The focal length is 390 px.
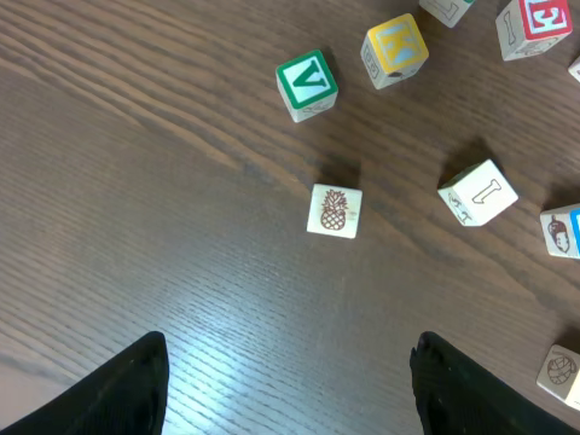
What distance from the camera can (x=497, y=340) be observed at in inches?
10.45

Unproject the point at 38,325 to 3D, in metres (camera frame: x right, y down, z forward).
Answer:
(-0.178, 0.076, 0.273)

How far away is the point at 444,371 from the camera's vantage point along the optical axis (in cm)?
7.8

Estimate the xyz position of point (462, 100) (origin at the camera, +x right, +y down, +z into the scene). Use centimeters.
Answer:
(11.8, -8.0, 27.0)

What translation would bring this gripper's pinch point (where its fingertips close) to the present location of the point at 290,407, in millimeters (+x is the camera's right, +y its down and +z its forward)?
(2, 96, 172)

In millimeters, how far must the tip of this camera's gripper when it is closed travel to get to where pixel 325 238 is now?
178

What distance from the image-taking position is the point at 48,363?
27.2 centimetres

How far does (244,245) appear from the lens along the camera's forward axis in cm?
27.1

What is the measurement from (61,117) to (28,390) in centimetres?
19.5

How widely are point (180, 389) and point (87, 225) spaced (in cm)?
13.2

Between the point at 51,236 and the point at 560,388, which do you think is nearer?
the point at 560,388

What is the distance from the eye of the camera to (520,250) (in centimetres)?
26.6

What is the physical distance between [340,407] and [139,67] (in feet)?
0.903

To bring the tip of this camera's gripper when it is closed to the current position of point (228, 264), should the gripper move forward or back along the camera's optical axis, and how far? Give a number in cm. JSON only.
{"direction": "forward", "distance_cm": 17.6}

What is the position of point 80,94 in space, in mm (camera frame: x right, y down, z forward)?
(-149, -87, 276)

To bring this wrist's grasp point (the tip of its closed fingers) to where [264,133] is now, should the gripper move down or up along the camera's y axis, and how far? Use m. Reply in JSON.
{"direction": "up", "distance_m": 0.092}

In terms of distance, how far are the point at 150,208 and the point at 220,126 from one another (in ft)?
0.247

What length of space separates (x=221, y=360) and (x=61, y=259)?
0.134 metres

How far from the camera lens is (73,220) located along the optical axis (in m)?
0.274

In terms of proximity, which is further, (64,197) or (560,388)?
(64,197)

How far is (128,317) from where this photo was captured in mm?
272

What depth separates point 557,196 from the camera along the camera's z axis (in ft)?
0.875

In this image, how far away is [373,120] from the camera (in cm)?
27.1

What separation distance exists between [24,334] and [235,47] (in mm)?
251
